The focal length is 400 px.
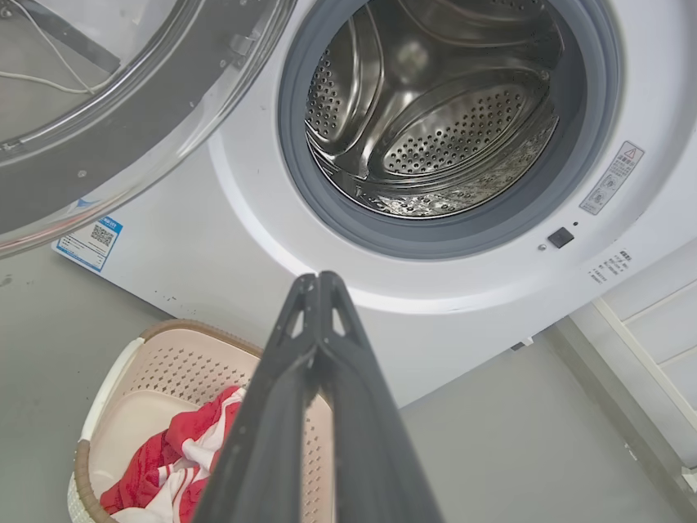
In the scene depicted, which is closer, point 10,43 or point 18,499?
point 10,43

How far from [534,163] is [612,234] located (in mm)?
123

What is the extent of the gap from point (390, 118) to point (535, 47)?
270 mm

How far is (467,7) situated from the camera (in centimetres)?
65.8

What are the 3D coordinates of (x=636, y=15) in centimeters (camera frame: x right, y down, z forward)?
(25.6, -21.9, 35.7)

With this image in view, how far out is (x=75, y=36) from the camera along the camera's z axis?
0.221 metres

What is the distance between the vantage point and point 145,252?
0.536m

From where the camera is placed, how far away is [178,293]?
0.577m

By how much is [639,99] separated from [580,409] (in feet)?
4.527

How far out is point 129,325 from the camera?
1.917 feet

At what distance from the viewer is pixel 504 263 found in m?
0.527

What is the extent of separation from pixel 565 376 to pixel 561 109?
1402 millimetres

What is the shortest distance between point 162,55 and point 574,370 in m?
1.828

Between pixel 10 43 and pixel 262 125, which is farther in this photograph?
pixel 262 125

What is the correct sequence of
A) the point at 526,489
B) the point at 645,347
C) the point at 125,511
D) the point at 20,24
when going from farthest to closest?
the point at 645,347 → the point at 526,489 → the point at 125,511 → the point at 20,24

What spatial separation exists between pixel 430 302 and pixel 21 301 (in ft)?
1.828

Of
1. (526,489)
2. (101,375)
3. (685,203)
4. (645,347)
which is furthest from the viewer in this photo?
(645,347)

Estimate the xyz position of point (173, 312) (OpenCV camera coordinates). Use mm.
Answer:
(-270, 79, 604)

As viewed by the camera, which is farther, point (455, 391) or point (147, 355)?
point (455, 391)

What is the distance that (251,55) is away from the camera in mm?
236

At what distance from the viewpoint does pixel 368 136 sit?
82.7 cm

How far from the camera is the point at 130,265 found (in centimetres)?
55.4

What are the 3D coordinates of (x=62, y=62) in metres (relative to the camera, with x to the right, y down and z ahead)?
(-0.173, -0.121, 0.227)
